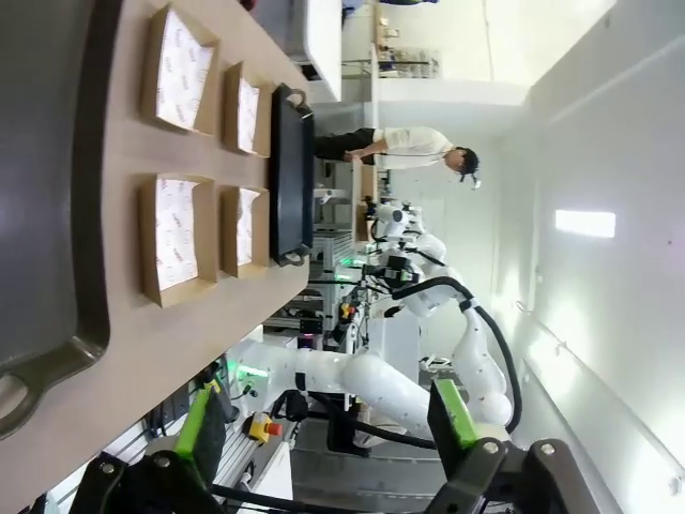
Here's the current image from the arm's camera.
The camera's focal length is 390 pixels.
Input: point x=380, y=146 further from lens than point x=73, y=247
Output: yes
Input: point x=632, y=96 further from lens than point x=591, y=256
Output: no
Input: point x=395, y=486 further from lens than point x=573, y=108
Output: yes
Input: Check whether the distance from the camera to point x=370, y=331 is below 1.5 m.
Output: no
